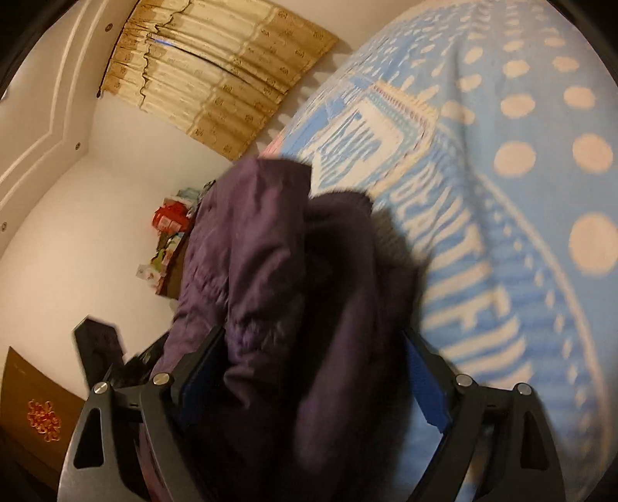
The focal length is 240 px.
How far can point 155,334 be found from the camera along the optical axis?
155.1 cm

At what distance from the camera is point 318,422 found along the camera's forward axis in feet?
0.26

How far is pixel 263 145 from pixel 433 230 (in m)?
2.10

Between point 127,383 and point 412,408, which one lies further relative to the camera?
point 127,383

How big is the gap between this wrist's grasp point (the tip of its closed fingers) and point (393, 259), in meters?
0.07

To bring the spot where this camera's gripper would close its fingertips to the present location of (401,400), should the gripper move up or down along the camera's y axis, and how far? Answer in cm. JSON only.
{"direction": "down", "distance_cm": 3.0}

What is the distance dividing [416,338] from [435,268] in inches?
1.58

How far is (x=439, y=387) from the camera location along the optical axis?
0.06 metres

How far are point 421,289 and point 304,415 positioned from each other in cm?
8.5

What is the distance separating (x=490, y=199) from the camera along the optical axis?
0.10 m

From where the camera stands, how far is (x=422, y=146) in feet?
0.53

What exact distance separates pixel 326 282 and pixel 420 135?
0.16m

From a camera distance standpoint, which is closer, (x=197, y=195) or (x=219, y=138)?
(x=219, y=138)

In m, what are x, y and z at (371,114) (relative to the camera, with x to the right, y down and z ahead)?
(0.085, -0.206, 0.270)

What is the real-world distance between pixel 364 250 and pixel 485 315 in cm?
6.8

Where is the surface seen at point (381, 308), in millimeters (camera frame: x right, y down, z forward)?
(35, 22, 111)

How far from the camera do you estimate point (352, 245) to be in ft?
0.39

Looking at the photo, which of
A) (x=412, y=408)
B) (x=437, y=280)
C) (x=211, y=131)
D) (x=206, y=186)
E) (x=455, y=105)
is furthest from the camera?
(x=206, y=186)

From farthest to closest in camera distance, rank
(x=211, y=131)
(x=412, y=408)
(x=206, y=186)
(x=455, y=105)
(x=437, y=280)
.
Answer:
(x=206, y=186), (x=211, y=131), (x=455, y=105), (x=437, y=280), (x=412, y=408)

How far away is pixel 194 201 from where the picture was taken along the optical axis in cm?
209.1

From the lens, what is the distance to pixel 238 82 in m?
1.38

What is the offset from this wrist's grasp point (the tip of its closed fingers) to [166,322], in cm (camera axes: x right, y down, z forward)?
(-120.3, 44.5, 153.6)

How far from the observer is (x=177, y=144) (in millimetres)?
1792

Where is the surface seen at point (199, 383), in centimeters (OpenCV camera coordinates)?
(-4.2, 4.5, 7.4)

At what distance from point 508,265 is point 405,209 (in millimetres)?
90

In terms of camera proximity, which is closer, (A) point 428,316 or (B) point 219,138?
(A) point 428,316

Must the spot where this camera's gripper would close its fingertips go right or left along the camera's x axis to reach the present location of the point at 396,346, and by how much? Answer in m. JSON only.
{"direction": "right", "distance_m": 0.042}
